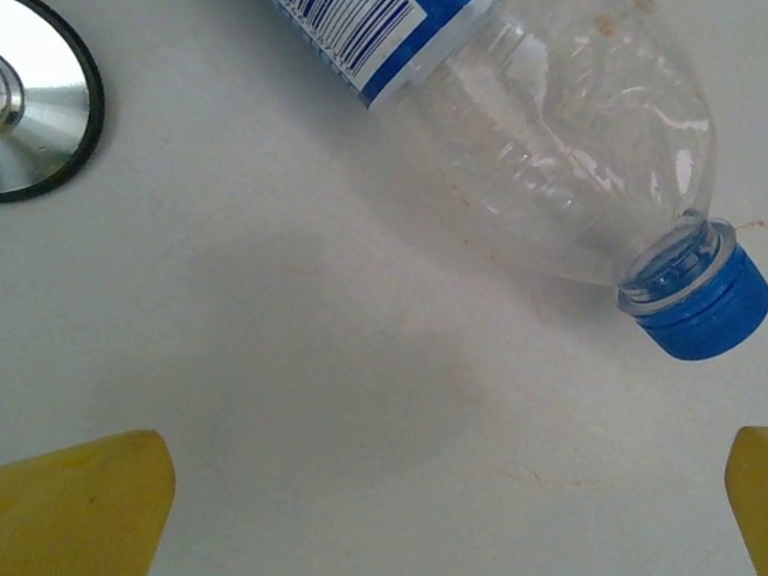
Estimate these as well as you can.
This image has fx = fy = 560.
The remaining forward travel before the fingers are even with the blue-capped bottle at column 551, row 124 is 3.8 centimetres.
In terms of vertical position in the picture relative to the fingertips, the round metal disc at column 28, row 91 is further up.
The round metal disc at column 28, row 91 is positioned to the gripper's left.
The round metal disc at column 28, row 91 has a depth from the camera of 11.4 centimetres.
